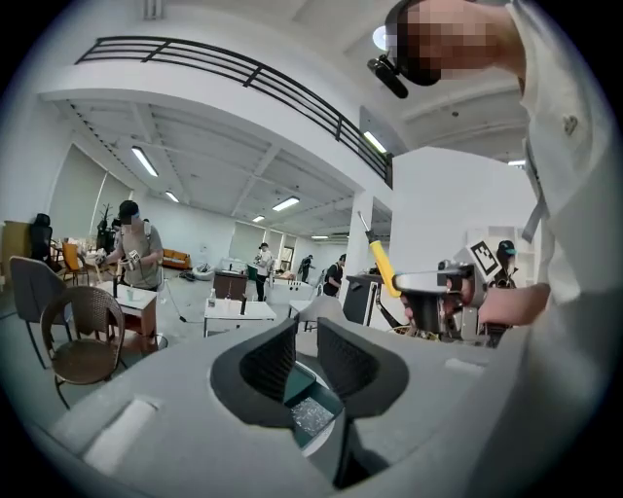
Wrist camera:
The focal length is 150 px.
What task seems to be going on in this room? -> People working at tables with hand-held grippers
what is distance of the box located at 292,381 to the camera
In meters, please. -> ~0.37 meters
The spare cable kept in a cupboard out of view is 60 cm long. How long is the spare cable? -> 60 cm
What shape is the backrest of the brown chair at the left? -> The chair's backrest is rounded.
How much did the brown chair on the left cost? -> The photo can't show what the chair cost.
